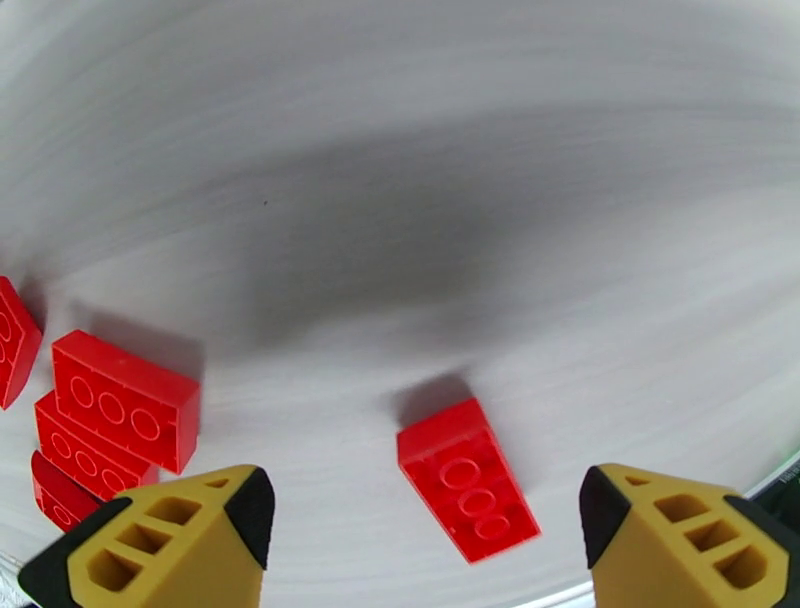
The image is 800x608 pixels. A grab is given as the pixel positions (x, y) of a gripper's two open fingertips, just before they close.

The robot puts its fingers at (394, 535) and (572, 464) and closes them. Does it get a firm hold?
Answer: Yes

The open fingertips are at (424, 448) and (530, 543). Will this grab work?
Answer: No

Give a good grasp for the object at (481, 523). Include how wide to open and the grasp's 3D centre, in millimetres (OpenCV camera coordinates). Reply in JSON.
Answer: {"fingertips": [[405, 504], [531, 446]], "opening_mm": 52, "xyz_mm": [20, 67, 145]}

